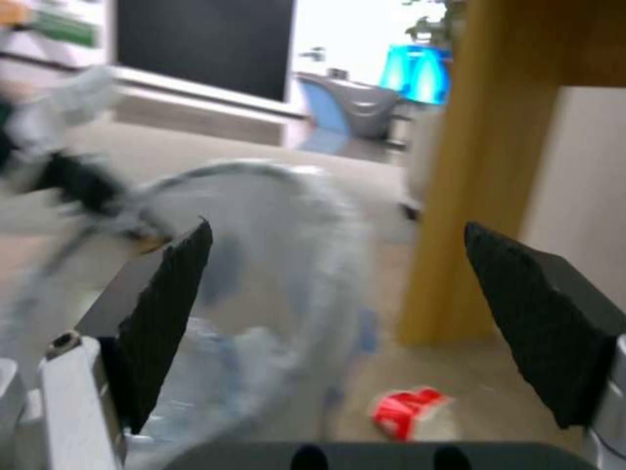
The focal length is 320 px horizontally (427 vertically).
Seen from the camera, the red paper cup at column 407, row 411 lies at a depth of 56.5 cm.
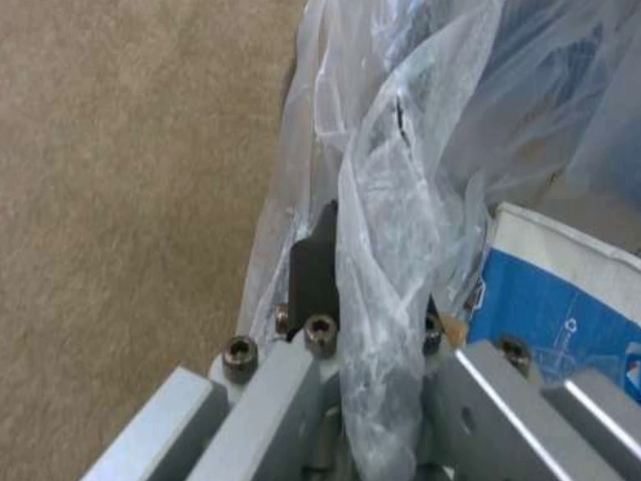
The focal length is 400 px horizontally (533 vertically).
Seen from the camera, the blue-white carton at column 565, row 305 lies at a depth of 21.7 cm.
